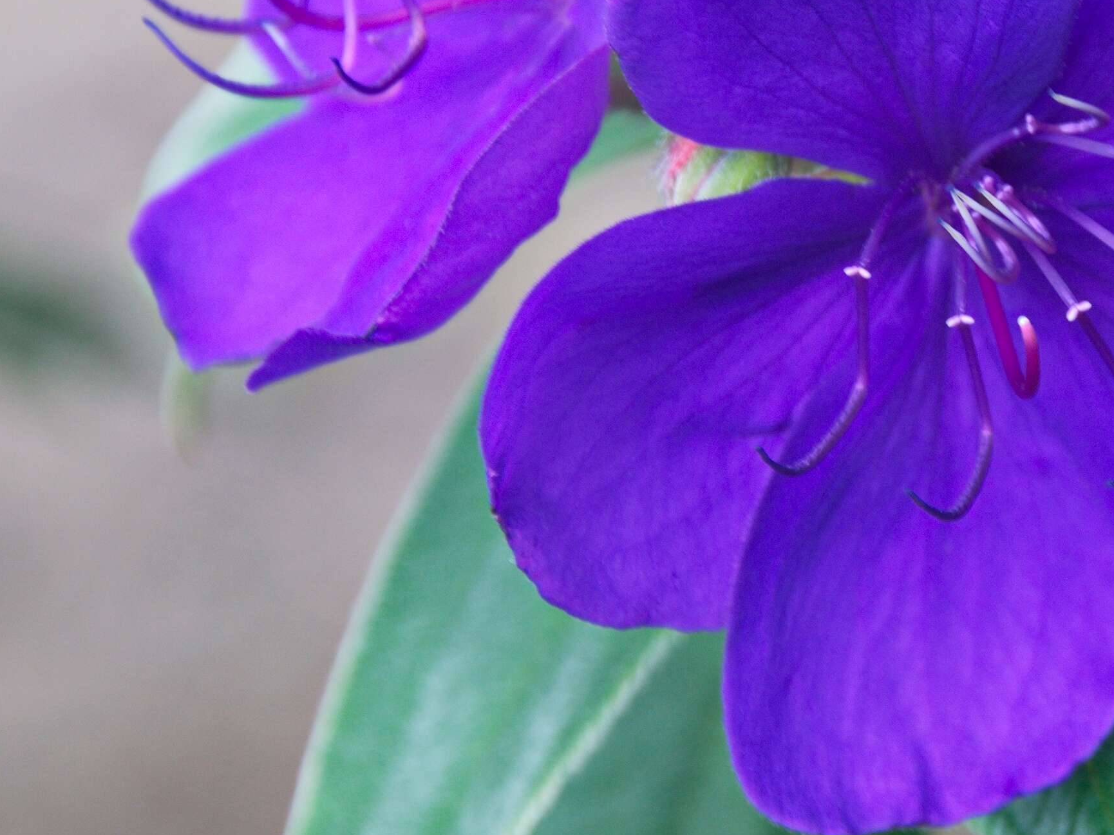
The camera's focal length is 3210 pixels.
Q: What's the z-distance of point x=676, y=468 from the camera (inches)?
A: Approximately 8.2 inches.
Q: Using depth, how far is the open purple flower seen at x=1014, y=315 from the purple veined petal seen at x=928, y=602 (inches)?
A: About 0.9 inches, straight-line.
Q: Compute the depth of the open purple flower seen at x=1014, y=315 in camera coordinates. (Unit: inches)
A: I'd estimate 8.6 inches.
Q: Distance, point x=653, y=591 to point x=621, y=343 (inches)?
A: Straight line: 0.6 inches.
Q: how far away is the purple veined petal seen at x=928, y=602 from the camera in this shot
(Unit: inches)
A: Somewhere near 8.3 inches.
